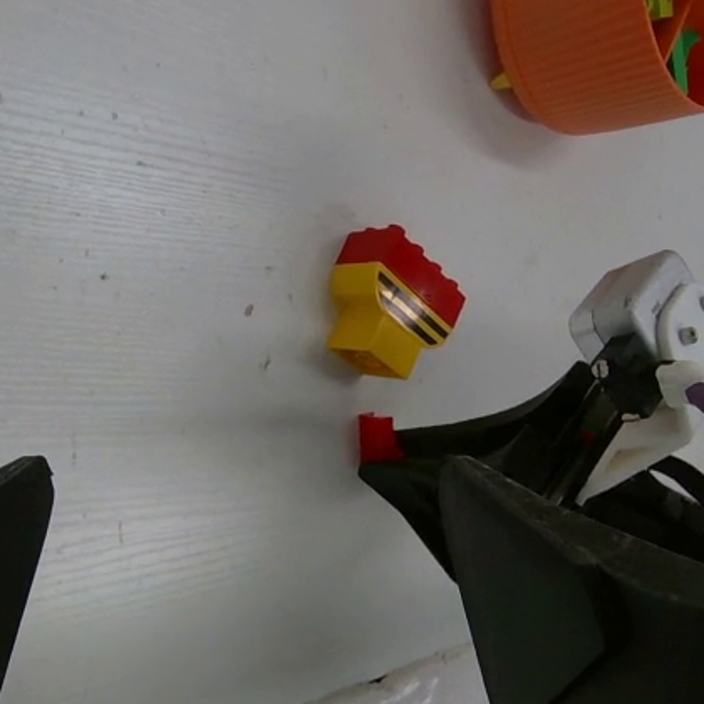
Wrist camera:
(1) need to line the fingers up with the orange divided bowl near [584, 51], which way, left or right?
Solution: Right.
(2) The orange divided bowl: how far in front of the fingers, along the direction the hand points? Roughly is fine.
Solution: 26 cm.
